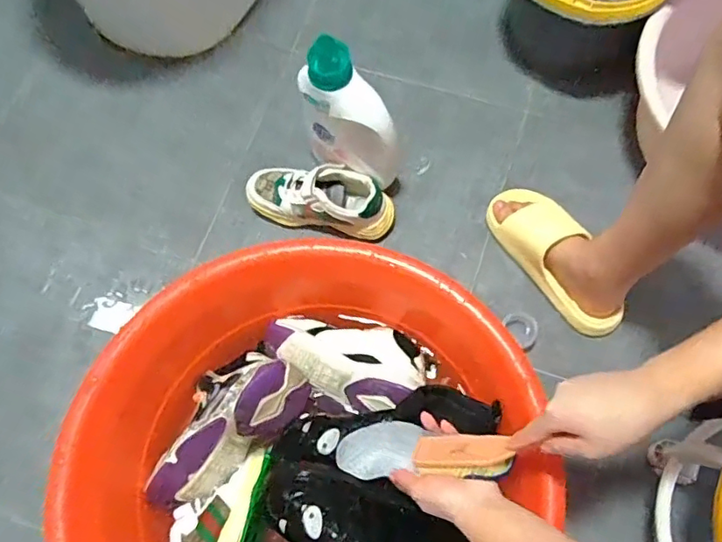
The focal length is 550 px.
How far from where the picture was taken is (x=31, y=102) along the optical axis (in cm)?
94.9

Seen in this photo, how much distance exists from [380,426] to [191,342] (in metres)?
0.261

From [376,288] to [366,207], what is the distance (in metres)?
0.141

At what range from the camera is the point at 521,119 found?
89.5cm

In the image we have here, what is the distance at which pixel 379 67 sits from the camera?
0.964 metres

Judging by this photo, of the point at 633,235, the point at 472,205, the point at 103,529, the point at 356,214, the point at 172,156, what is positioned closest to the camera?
the point at 103,529

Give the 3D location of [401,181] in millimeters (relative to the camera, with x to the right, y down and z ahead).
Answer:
(63, -134, 853)

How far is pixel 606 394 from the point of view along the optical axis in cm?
42.4

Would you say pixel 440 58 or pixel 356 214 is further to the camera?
pixel 440 58

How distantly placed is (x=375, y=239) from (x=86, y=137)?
0.506m

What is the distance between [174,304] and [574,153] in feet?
2.049

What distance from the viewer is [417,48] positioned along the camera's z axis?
3.214ft

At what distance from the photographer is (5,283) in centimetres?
84.6

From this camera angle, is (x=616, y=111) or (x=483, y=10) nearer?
(x=616, y=111)

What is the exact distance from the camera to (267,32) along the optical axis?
960 mm

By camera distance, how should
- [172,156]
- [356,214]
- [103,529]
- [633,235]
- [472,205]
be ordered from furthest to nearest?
[172,156]
[472,205]
[356,214]
[633,235]
[103,529]

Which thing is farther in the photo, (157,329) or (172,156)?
(172,156)

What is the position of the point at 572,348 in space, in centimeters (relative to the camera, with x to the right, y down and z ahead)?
(31.0, 11.3, 78.1)

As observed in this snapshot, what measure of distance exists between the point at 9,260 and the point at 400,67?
68.3 cm

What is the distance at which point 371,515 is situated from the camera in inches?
23.04

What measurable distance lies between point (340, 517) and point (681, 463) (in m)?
0.394

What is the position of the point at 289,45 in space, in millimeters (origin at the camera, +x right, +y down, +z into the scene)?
(-118, -374, 970)

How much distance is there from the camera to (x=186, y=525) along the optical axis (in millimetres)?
601
